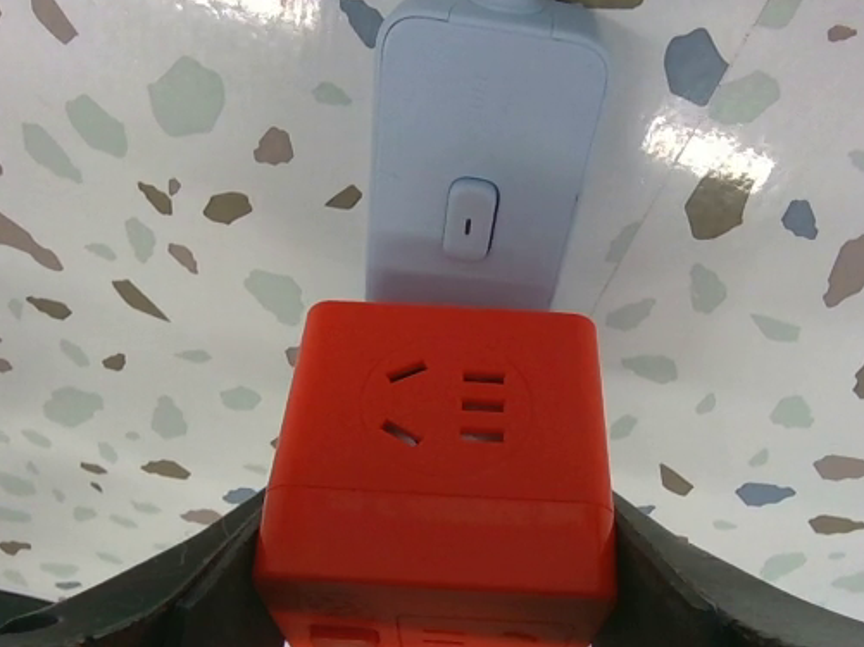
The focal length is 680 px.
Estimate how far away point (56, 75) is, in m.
0.158
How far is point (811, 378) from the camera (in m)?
0.195
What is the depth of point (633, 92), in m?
0.146
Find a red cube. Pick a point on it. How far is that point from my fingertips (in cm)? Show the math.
Where the fingertips would meet: at (438, 497), depth ≈ 14.9 cm
Red cube: at (437, 539), depth ≈ 10.8 cm
Forward = object depth - fingertip depth = 10.8 - 14.9 = -4.1 cm
Right of the fingertips ≈ 0.0 cm
Down from the fingertips ≈ 0.2 cm
Distance = √(forward² + right² + down²) = √((-4.1)² + 0.0² + 0.2²) = 4.1 cm
